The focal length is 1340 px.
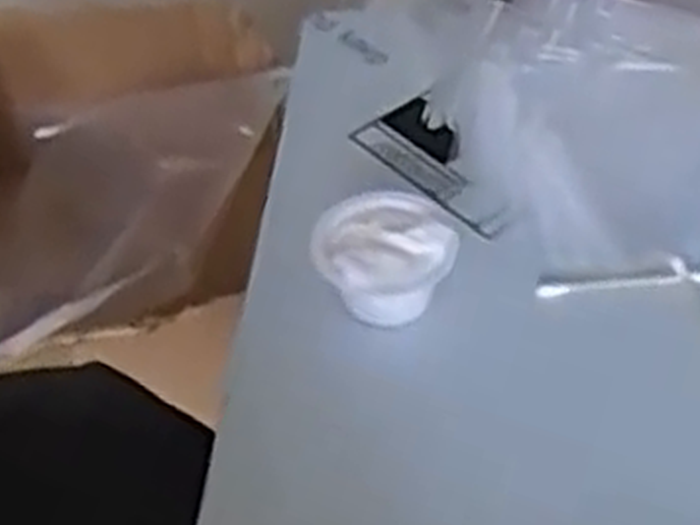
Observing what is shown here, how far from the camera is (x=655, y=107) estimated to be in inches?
22.97

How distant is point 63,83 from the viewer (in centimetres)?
122.3

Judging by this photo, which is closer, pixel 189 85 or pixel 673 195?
pixel 673 195

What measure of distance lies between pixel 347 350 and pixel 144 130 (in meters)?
0.617

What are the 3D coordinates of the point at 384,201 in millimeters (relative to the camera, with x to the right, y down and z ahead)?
(14, -24, 523)

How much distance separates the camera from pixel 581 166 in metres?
0.560

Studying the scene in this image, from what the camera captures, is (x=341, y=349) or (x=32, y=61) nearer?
(x=341, y=349)

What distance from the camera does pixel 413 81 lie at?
627 mm

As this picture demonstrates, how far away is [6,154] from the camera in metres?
1.241

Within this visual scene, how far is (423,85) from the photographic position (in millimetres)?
623

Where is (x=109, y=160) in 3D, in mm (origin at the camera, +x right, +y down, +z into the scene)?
(-208, -89, 1179)

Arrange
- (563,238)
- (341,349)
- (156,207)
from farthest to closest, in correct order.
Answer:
1. (156,207)
2. (341,349)
3. (563,238)

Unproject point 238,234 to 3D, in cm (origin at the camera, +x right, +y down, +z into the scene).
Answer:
(-8.8, -2.2, 107.5)

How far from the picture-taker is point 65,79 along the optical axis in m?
1.220

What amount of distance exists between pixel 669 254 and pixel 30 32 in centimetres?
82.6

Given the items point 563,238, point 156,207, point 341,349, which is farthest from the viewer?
point 156,207

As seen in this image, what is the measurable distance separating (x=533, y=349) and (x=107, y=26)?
29.44 inches

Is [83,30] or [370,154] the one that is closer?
[370,154]

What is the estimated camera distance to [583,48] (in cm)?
59.9

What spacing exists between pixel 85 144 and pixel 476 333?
27.76 inches

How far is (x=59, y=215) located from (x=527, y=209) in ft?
2.273

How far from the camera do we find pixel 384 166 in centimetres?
58.9

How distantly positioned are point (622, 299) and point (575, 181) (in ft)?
0.178
